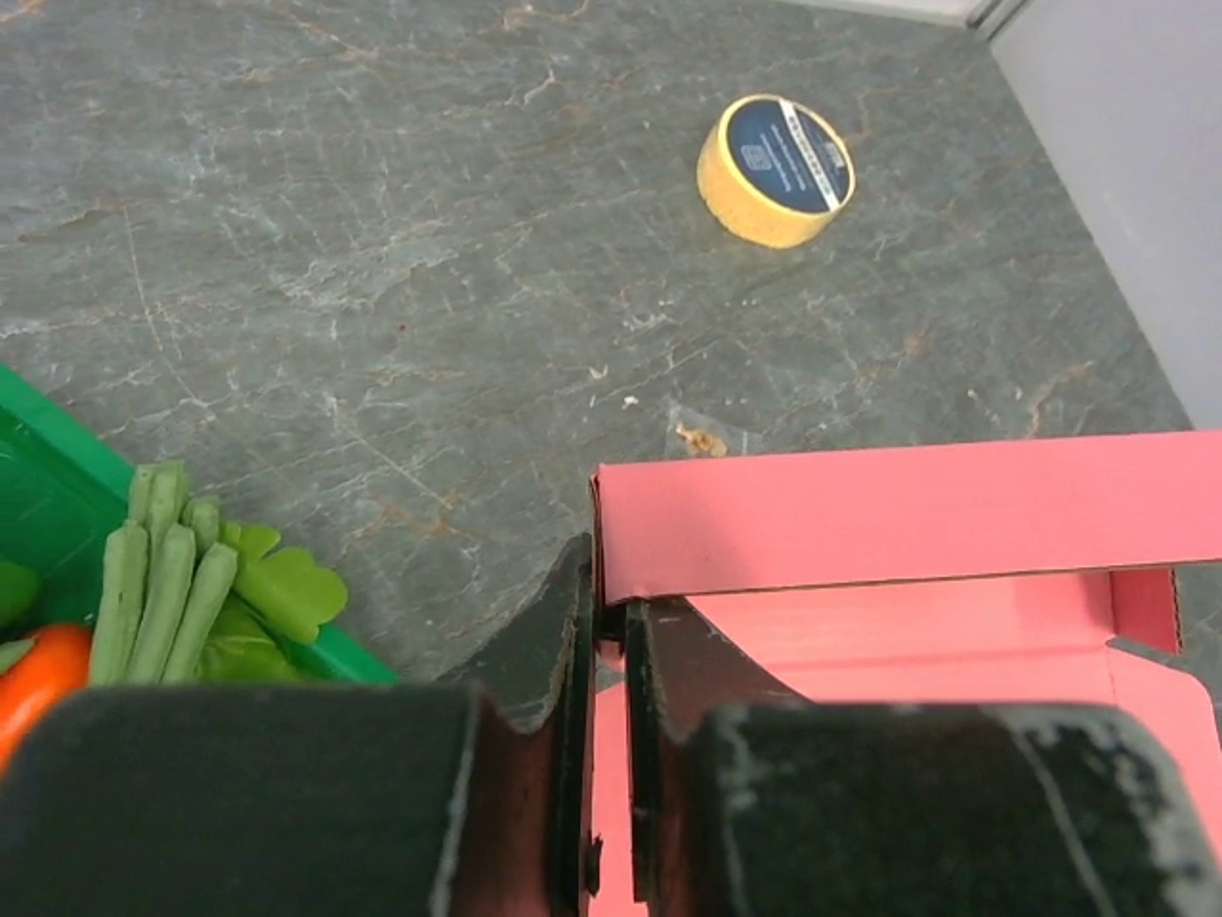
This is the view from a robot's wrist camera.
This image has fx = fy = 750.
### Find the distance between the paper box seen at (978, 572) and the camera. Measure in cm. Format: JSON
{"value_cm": 10}

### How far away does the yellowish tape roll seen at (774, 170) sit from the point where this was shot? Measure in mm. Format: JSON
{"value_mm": 491}

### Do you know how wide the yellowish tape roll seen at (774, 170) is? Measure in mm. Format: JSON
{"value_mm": 96}

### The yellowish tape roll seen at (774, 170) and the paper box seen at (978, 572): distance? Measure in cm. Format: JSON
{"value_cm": 44}

